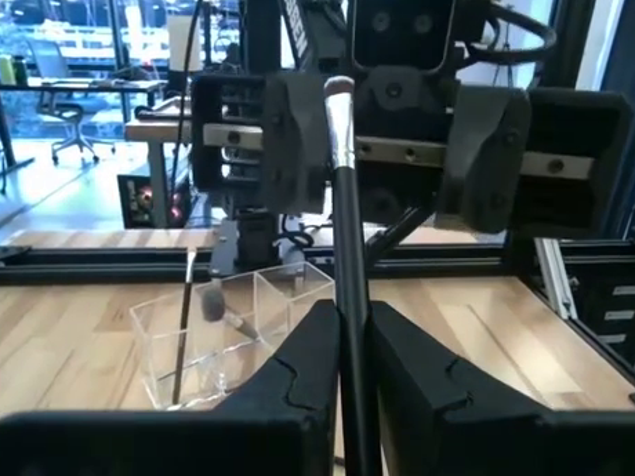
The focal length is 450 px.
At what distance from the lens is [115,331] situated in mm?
485

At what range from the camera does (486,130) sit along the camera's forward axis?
0.573 ft

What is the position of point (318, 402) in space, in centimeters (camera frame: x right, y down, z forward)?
(0.0, 2.2, 6.0)

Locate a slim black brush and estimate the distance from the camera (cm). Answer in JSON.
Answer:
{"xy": [344, 242], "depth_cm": 10.8}

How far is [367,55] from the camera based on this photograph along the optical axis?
206 millimetres

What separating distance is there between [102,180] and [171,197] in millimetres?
2128

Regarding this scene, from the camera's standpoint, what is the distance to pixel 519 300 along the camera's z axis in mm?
578

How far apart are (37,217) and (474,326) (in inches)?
125.98

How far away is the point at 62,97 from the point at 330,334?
14.643 feet

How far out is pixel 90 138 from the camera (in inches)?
155.09

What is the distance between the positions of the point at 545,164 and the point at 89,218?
10.594 feet

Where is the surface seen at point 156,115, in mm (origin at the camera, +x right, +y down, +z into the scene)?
(-661, -504, 1833)

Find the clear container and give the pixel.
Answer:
[220,337]

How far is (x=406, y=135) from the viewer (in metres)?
0.197

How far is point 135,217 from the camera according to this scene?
2.325 meters

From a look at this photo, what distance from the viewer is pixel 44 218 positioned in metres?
2.961

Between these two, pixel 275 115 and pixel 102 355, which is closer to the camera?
pixel 275 115

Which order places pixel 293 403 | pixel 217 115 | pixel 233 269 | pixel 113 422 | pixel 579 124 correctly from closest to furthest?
pixel 113 422 → pixel 293 403 → pixel 579 124 → pixel 217 115 → pixel 233 269

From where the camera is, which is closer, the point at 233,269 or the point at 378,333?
the point at 378,333
